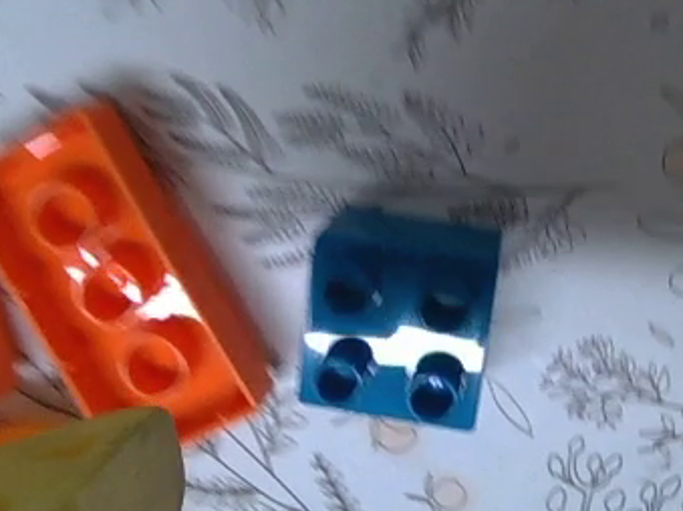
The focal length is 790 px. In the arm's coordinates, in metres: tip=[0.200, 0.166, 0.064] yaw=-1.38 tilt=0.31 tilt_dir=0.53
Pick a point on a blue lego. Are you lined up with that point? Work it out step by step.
Blue lego: pixel (401, 286)
Where the gripper would land: (486, 319)
Gap right in the picture ~ -0.014 m
Gap up in the picture ~ 0.006 m
Picture right, in the arm's axes = (cos(yaw), sin(yaw)) = (cos(-1.38), sin(-1.38)) = (0.190, -0.982)
Picture up, in the arm's axes = (-sin(yaw), cos(yaw)) = (0.982, 0.190)
Move = gap right * picture right + gap up * picture up = -0.014 * (0.190, -0.982) + 0.006 * (0.982, 0.190) = (0.003, 0.015) m
Goal = tip + move = (0.200, 0.166) + (0.003, 0.015) = (0.203, 0.181) m
Distance to move = sqrt(0.003**2 + 0.015**2) = 0.015 m
Lined up (within 0.02 m)? 0.015 < 0.02, so yes
